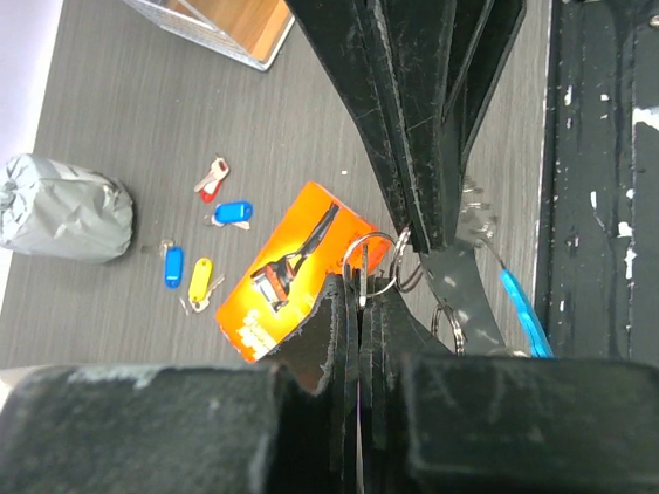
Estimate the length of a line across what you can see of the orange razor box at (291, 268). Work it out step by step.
Actual size: about 17.9 cm
Edges: (232, 343), (343, 203)
Apparent size = sqrt((343 - 232)^2 + (343 - 203)^2) = 179 px
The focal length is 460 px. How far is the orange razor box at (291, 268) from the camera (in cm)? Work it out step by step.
Distance from the camera = focal length * actual size / apparent size = 460 * 17.9 / 179 = 46.0 cm
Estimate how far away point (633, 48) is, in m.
0.382
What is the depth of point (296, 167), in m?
0.490
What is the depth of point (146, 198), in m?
0.562
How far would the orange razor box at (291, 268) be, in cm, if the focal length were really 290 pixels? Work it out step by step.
Distance from the camera = focal length * actual size / apparent size = 290 * 17.9 / 179 = 29.0 cm
